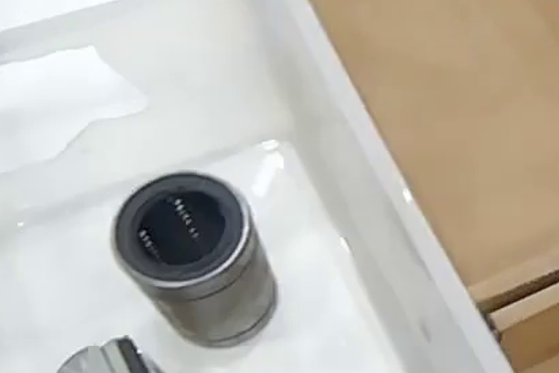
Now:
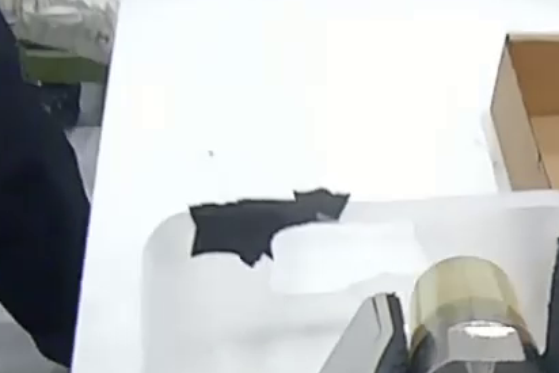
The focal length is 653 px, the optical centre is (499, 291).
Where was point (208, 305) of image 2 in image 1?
out of view
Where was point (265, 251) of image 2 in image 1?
out of view
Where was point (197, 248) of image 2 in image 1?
out of view
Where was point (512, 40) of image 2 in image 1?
out of view
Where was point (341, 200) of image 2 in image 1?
out of view
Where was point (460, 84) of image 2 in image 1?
out of view
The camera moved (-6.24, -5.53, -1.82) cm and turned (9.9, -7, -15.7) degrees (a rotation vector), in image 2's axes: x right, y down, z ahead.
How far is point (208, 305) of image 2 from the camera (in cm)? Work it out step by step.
Match in image 1: out of view, so can't triangulate
Depth: about 32.5 cm
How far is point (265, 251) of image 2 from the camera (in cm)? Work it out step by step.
Match in image 1: out of view, so can't triangulate
Depth: about 29.7 cm
